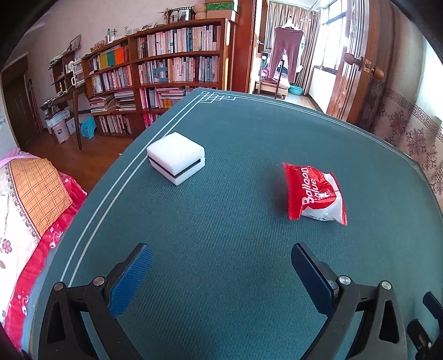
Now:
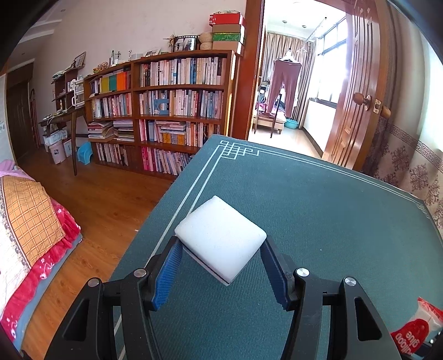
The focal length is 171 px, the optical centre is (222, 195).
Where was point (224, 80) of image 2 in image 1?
[219, 45]
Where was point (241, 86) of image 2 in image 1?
[238, 51]
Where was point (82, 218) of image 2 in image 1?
[88, 186]
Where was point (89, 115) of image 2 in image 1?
[90, 92]
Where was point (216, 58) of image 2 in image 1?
[211, 26]
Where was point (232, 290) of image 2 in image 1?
[186, 182]
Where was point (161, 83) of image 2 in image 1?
[158, 53]
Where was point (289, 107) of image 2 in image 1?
[291, 73]
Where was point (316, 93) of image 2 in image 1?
[321, 61]
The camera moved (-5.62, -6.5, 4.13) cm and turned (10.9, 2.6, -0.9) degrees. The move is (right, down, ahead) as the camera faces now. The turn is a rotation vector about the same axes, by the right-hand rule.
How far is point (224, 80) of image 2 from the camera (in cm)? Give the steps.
Same point in image 1: (219, 45)
Lens distortion: too large to triangulate
Depth ≈ 93.2 cm
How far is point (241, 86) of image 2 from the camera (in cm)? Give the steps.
Same point in image 1: (238, 51)
Lens distortion: too large to triangulate
Depth ≈ 110.2 cm
